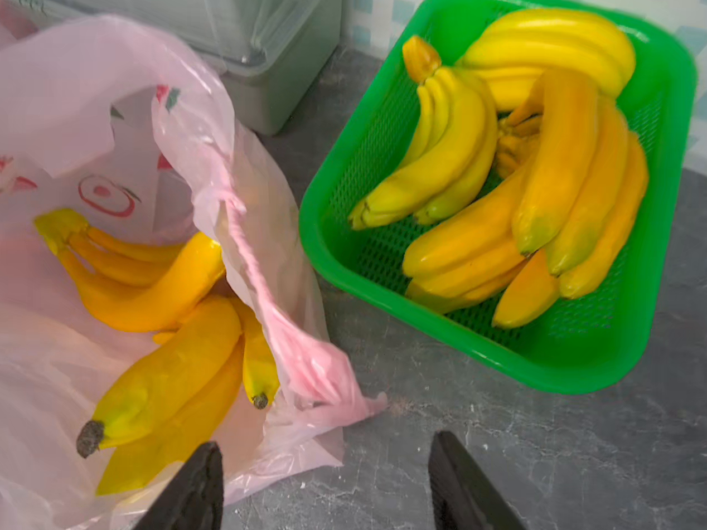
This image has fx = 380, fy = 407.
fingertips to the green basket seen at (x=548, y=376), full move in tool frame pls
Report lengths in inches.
Move 6.1 in to the right, 3.7 in down and 5.4 in forward.
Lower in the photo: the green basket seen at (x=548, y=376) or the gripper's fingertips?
The gripper's fingertips are lower in the photo.
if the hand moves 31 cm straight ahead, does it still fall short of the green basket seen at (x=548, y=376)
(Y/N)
N
